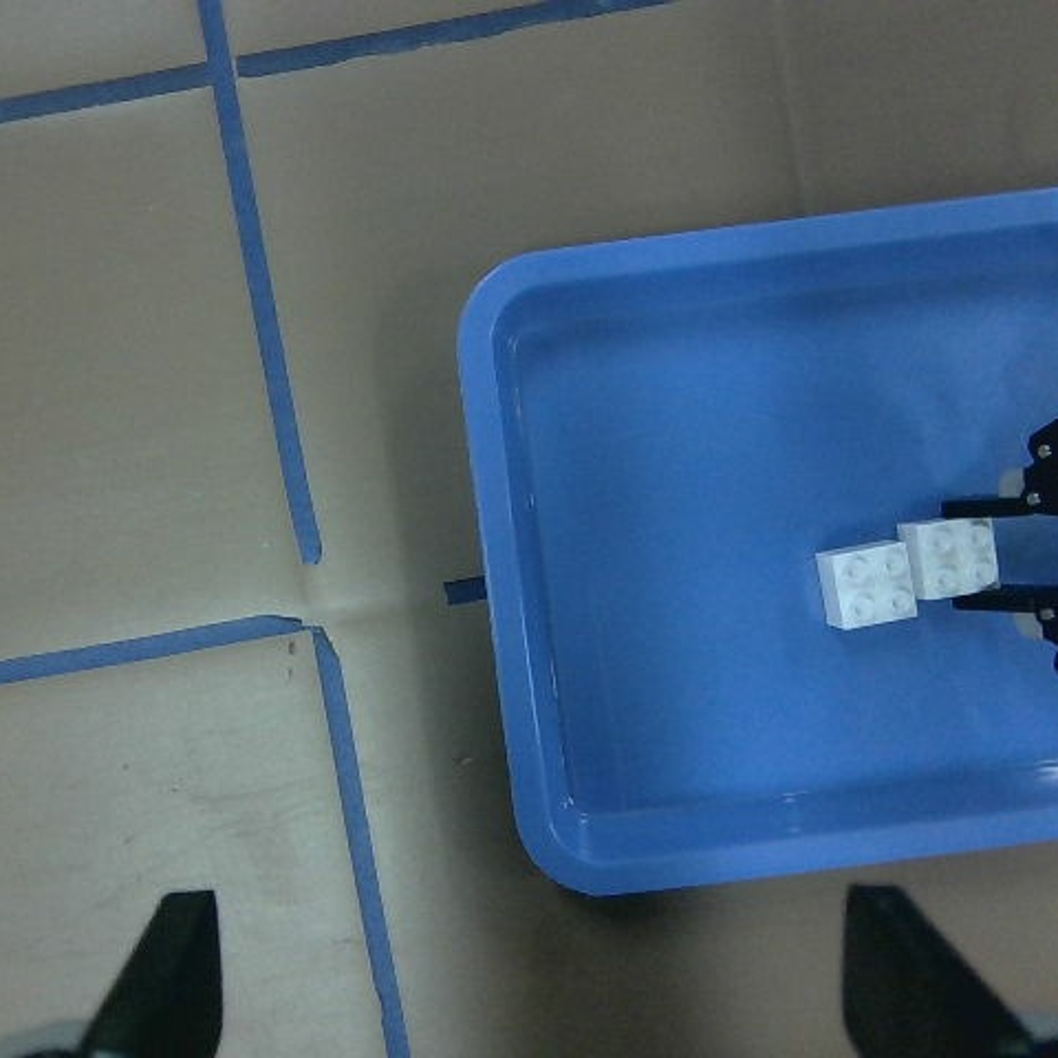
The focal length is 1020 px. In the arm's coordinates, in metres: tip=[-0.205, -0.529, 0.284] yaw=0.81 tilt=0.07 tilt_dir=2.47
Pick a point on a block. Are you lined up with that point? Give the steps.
Block: pixel (865, 583)
Going straight down, the gripper lands at: (493, 651)
Error right in the picture ≈ 0.156 m
Error up in the picture ≈ 0.026 m
Picture right, in the arm's axes = (cos(yaw), sin(yaw)) = (cos(0.81), sin(0.81)) = (0.689, 0.724)
Picture up, in the arm's axes = (-sin(yaw), cos(yaw)) = (-0.724, 0.689)
Move = error right * picture right + error up * picture up = 0.156 * (0.689, 0.724) + 0.026 * (-0.724, 0.689) = (0.089, 0.131) m
Target = tip + move = (-0.205, -0.529) + (0.089, 0.131) = (-0.116, -0.398) m
Distance to move = sqrt(0.089^2 + 0.131^2) = 0.158 m
Lined up (within 0.02 m)? 0.158 >= 0.02, so no
